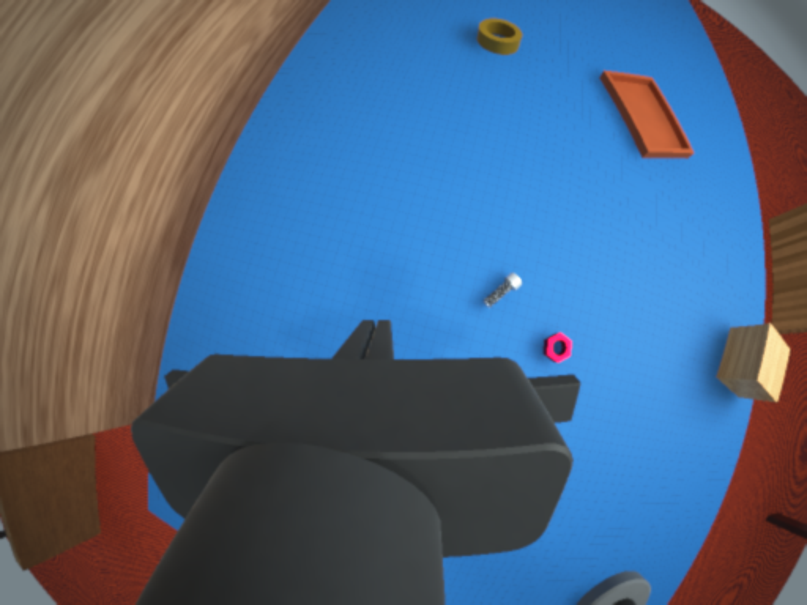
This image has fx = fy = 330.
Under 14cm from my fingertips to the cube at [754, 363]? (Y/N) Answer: N
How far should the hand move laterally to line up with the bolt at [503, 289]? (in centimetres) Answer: right 8.1cm
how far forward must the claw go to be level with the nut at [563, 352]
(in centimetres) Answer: around 7.8cm
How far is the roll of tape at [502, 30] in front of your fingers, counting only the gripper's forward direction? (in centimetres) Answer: around 21.3cm
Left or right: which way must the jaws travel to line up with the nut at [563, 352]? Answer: right
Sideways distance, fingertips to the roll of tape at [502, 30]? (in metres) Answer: right 0.115m
